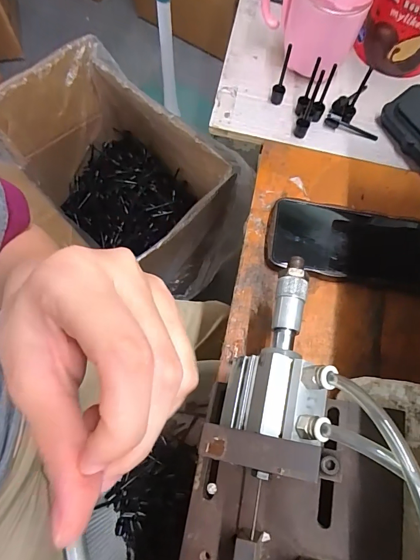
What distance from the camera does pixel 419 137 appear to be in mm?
393

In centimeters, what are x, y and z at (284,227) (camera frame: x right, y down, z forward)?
(7.4, -5.0, 35.6)

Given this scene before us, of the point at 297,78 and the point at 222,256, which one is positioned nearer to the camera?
the point at 297,78

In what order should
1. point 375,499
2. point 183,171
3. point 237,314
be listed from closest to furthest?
1. point 375,499
2. point 237,314
3. point 183,171

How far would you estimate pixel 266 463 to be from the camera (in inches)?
7.47

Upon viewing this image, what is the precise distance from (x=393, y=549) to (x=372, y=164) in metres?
0.37

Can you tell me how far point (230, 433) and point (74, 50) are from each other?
0.92 metres

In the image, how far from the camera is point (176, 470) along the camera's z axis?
1.621 feet

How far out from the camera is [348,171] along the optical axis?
401 millimetres

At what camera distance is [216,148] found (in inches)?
31.07

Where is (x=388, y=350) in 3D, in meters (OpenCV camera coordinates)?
(0.172, 0.069, 0.328)

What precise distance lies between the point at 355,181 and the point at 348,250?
9.0cm

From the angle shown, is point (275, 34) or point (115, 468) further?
point (275, 34)

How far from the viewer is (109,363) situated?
4.10 inches

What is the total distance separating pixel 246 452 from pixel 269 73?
0.42m

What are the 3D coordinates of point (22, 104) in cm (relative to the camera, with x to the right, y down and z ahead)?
(-41.4, -38.4, 85.5)

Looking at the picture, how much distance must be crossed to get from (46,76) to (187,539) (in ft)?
3.06

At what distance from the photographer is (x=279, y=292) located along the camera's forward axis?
0.27 metres

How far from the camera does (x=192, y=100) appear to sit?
4.302ft

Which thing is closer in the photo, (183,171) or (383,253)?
(383,253)

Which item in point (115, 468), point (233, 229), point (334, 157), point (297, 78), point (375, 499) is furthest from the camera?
point (233, 229)

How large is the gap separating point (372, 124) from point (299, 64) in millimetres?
128

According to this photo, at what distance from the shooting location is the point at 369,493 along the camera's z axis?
22.9 centimetres
